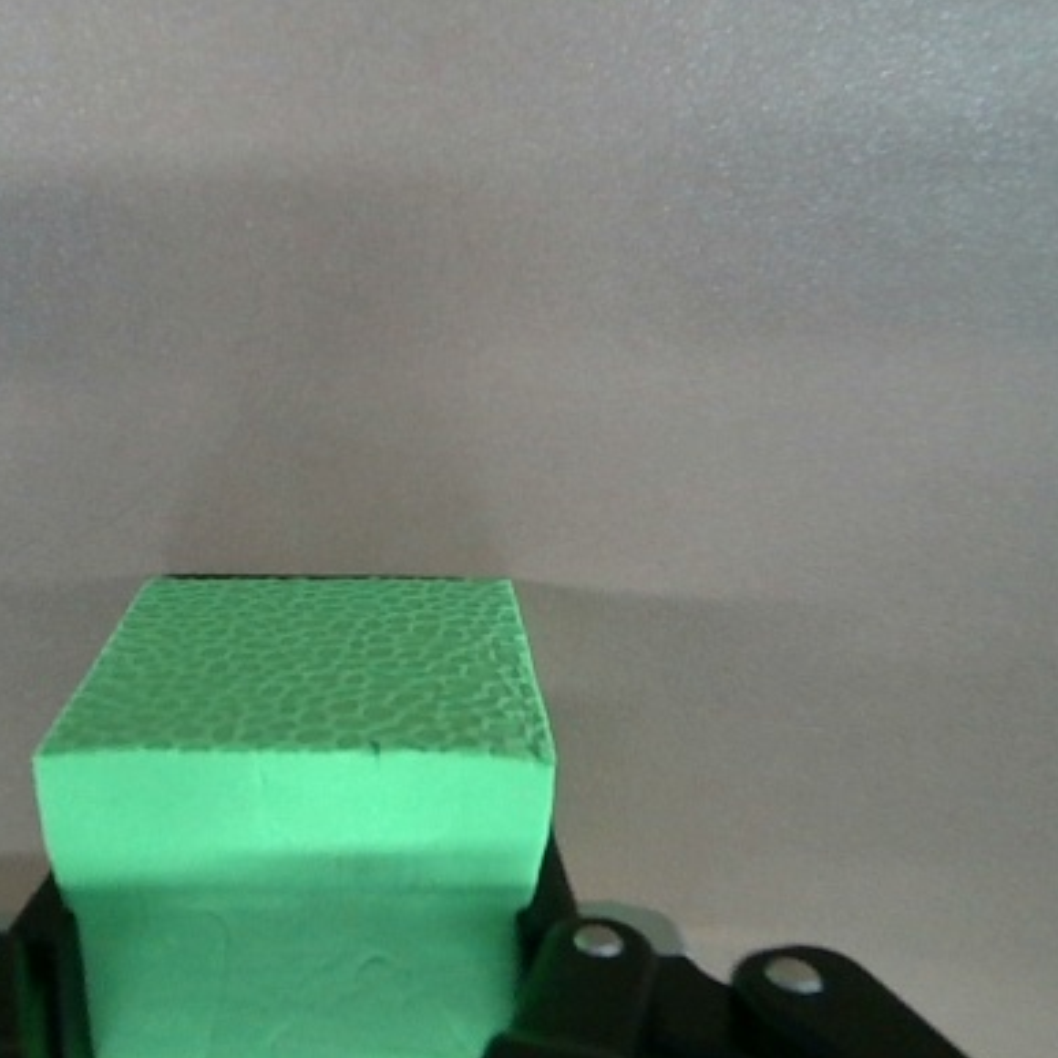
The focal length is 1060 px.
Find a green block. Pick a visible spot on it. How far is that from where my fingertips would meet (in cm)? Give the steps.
Where the fingertips would meet: at (317, 846), depth ≈ 16.4 cm
Green block: at (299, 772), depth ≈ 11.5 cm
Forward = object depth − fingertip depth = 11.5 − 16.4 = -4.9 cm
Right of the fingertips ≈ 0.1 cm
Down from the fingertips ≈ -2.6 cm
Total distance = √(forward² + right² + down²) = √((-4.9)² + 0.1² + (-2.6)²) = 5.5 cm
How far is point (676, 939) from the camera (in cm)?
17.1
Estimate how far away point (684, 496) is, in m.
0.17
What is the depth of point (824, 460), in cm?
16.3
